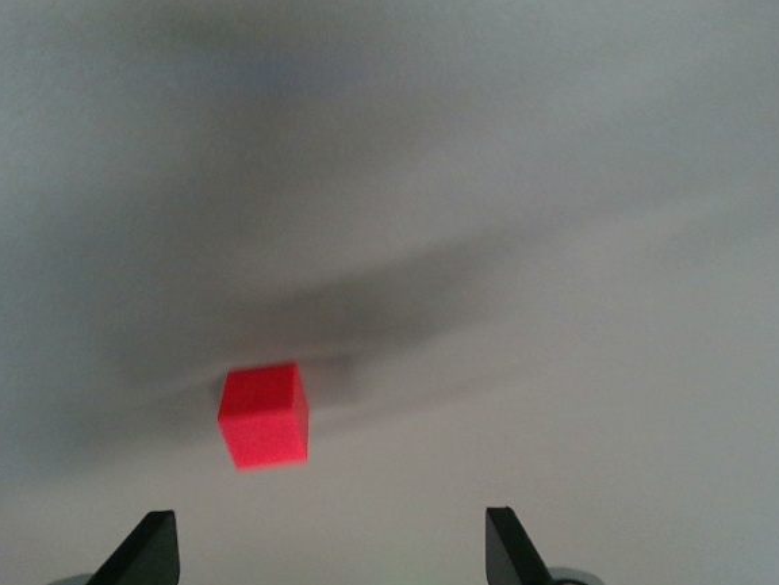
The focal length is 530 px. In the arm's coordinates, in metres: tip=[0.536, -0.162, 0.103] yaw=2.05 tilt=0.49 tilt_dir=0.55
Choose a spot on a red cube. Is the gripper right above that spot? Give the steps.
Red cube: pixel (263, 417)
Where the gripper would land: (333, 320)
Gap right in the image ≈ -0.034 m
Gap up in the image ≈ -0.029 m
Image right, in the arm's axes = (cos(yaw), sin(yaw)) = (cos(2.05), sin(2.05)) = (-0.461, 0.887)
Image up, in the arm's axes = (-sin(yaw), cos(yaw)) = (-0.887, -0.461)
Move = gap right * image right + gap up * image up = -0.034 * (-0.461, 0.887) + (-0.029) * (-0.887, -0.461) = (0.041, -0.017) m
Goal = tip + move = (0.536, -0.162) + (0.041, -0.017) = (0.577, -0.179) m
Distance to move = sqrt(0.041^2 + (-0.017)^2) = 0.044 m
Lined up (within 0.02 m)? 0.044 >= 0.02, so no
